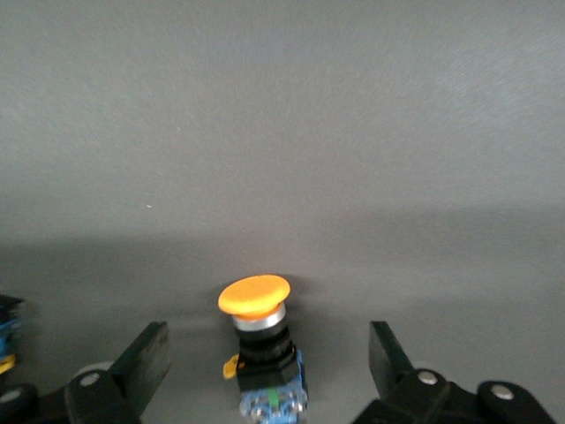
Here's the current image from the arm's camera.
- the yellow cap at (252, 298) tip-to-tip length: 3.9 centimeters
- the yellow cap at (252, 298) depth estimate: 18.1 centimeters
